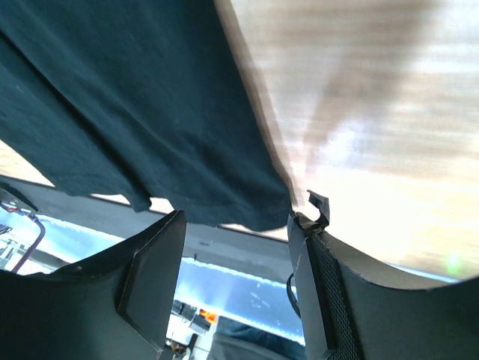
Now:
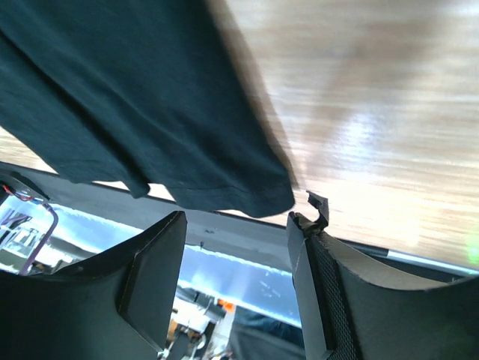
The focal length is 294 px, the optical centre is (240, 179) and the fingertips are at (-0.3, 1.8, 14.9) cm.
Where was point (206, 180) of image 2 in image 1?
[211, 197]
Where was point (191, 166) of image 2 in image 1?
[199, 183]
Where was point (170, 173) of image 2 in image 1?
[176, 189]
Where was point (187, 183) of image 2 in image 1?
[193, 199]
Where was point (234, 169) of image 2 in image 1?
[240, 188]
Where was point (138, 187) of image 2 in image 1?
[140, 201]
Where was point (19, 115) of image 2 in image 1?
[22, 130]
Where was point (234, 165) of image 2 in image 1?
[240, 184]
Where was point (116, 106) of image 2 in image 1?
[130, 127]
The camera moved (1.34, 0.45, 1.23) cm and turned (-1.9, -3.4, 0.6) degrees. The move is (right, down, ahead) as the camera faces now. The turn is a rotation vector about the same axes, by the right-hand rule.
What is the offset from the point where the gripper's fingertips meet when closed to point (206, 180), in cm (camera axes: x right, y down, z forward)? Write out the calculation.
Match in image 1: (211, 197)
Lens distortion: small
Corrected for the turn = (211, 197) rotated by (1.9, 3.4, -0.6) degrees = (229, 187)
Shift in x = 229 - 206 = 23 px
Pixels from centre = 229 - 240 = -11 px
Depth = (focal length * move right - pixels from centre * move ahead) / shift = (294 * 1.34 - (-11) * 1.23) / 23 = (393.96 - (-13.53)) / 23 = 407.49 / 23 = 17.7 cm
Right of the camera = (x - centre x) * depth / focal length = (206 - 240) * 17.7 / 294 = -2.0 cm
Down from the camera = (y - centre y) * depth / focal length = (180 - 179) * 17.7 / 294 = 0.1 cm
Offset = (right, down, depth) - fingertips = (-2.0, 0.1, 17.7) - (-0.3, 1.8, 14.9) = (-1.7, -1.7, 2.8) cm
Between the fingers? no
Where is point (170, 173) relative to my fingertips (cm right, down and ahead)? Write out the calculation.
Match in image 1: (176, 189)
Lens distortion: small
Corrected for the turn = (176, 189) rotated by (1.9, 3.4, -0.6) degrees = (194, 180)
Shift in x = 194 - 170 = 24 px
Pixels from centre = 194 - 240 = -46 px
Depth = (focal length * move right - pixels from centre * move ahead) / shift = (294 * 1.34 - (-46) * 1.23) / 24 = (393.96 - (-56.58)) / 24 = 450.54 / 24 = 18.8 cm
Right of the camera = (x - centre x) * depth / focal length = (170 - 240) * 18.8 / 294 = -4.5 cm
Down from the camera = (y - centre y) * depth / focal length = (173 - 179) * 18.8 / 294 = -0.4 cm
Offset = (right, down, depth) - fingertips = (-4.5, -0.4, 18.8) - (-0.3, 1.8, 14.9) = (-4.2, -2.2, 3.9) cm
Between the fingers? no
